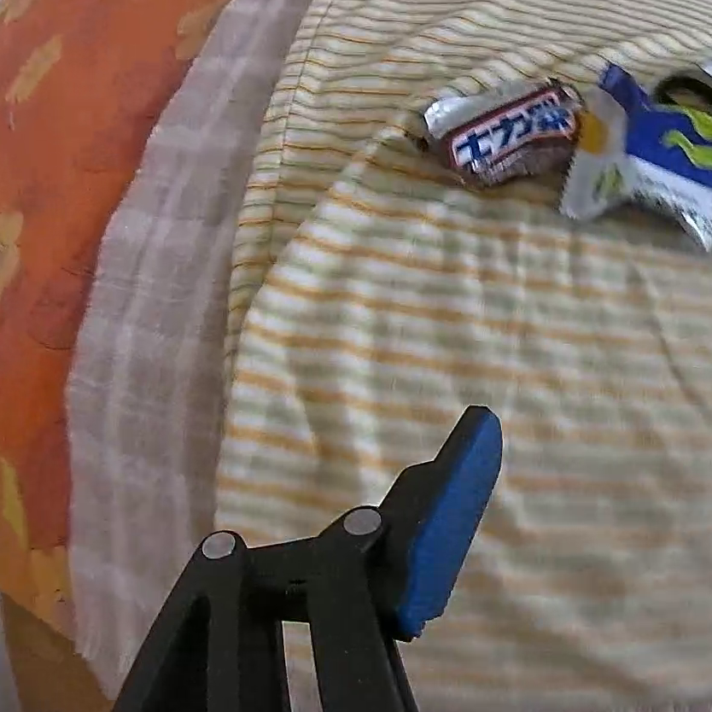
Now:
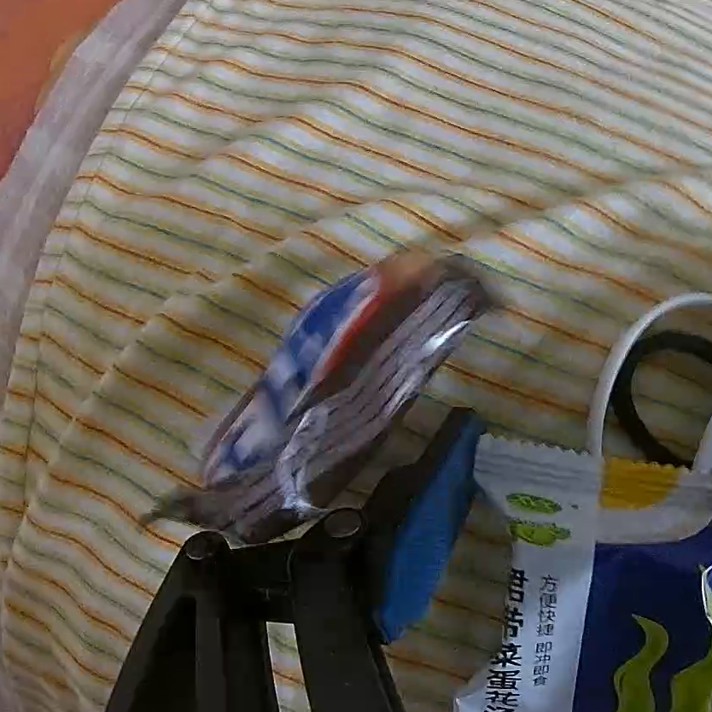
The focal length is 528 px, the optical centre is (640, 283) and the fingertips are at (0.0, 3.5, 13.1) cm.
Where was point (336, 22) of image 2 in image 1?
out of view
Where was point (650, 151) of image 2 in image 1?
[651, 23]
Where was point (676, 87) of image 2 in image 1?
out of view
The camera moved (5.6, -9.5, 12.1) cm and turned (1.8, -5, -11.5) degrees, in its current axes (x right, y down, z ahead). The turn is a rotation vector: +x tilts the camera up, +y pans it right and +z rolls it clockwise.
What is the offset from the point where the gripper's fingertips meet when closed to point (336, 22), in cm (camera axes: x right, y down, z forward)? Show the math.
Match in image 1: out of view, so can't triangulate
Depth by eye ≈ 14.4 cm
Right of the camera ≈ -10.5 cm
Down from the camera ≈ -9.0 cm
From the fingertips = (right, down, depth) - fingertips = (-10.5, -9.0, 14.4) - (0.0, 3.5, 13.1) = (-10.5, -12.5, 1.3) cm
Is that point where the fingertips would close? no
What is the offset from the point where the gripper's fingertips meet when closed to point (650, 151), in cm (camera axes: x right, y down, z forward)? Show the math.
Match in image 1: (651, 23)
Lens distortion: too large to triangulate
Depth by eye ≈ 16.2 cm
Right of the camera = (x - centre x) * depth / focal length = (650 - 640) * 16.2 / 528 = 0.3 cm
Down from the camera = (y - centre y) * depth / focal length = (151 - 283) * 16.2 / 528 = -4.0 cm
From the fingertips = (right, down, depth) - fingertips = (0.3, -4.0, 16.2) - (0.0, 3.5, 13.1) = (0.3, -7.5, 3.1) cm
Is that point where the fingertips would close? no
